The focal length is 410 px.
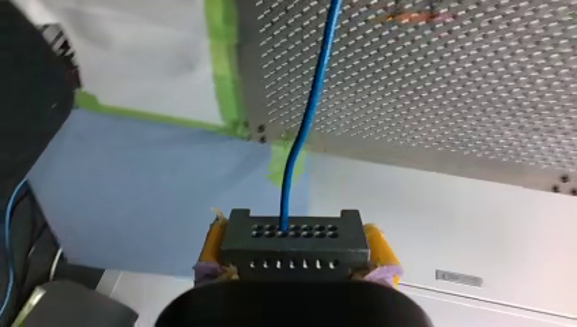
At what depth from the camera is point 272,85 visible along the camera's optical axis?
2.059 feet

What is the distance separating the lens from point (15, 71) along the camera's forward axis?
61.9 cm

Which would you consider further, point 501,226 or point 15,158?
point 501,226

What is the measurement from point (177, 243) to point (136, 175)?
220 mm

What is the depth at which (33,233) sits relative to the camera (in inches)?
39.41

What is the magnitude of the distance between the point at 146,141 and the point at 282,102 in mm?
352

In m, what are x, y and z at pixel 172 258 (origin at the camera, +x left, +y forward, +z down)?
(0.308, 1.071, 0.217)

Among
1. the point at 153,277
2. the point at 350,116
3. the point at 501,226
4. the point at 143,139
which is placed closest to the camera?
the point at 350,116

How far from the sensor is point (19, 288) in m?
0.973

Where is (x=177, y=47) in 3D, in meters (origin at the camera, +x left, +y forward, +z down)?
(0.167, 0.611, -0.190)

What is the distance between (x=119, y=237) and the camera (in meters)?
1.036

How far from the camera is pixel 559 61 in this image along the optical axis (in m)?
0.495

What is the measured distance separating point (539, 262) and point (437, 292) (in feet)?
0.937

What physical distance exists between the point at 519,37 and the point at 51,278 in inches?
45.45

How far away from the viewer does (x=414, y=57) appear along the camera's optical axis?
1.752ft

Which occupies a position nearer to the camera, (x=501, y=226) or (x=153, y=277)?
(x=501, y=226)

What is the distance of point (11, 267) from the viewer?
943mm

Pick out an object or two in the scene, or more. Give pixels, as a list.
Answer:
- connector (293,251)
- blue cable (305,127)
